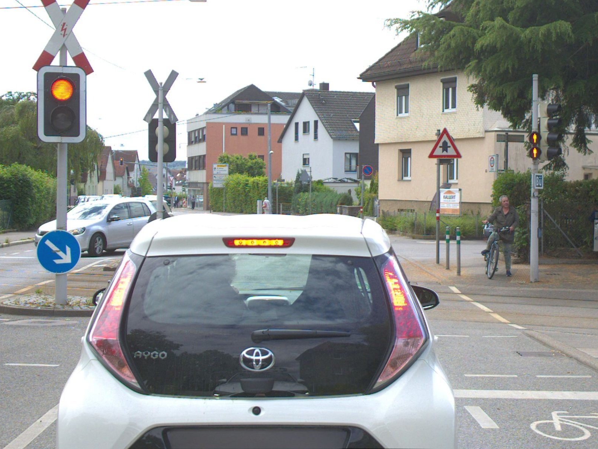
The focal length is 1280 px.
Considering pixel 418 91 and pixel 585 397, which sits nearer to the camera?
pixel 585 397

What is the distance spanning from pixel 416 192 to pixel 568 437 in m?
47.7

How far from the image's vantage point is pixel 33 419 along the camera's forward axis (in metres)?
8.98

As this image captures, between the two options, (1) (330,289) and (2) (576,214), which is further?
(2) (576,214)

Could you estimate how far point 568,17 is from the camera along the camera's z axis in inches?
1008

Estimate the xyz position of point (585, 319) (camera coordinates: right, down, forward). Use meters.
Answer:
(4.25, 1.40, 18.97)

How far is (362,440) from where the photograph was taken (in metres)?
4.91

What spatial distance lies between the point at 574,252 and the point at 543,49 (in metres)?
6.03

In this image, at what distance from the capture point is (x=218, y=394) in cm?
499

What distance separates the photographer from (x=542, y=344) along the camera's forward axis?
15.2m

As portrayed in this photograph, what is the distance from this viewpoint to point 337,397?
5.02 metres

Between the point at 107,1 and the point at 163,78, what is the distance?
1248 cm

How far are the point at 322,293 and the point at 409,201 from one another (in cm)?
5202

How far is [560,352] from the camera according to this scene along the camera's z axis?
1435cm

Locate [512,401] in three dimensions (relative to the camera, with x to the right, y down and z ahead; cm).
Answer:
(172, 142, 1031)

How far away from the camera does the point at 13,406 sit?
31.5 ft

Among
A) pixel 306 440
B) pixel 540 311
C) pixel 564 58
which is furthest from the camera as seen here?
pixel 564 58

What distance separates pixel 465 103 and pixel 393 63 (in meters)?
6.31

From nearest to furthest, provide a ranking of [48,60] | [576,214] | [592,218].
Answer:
[48,60]
[592,218]
[576,214]

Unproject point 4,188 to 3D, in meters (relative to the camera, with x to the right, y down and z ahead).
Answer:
(-12.49, -1.50, 54.40)

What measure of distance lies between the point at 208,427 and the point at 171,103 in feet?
82.3

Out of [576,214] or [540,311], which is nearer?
[540,311]

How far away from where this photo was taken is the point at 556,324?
1834 centimetres
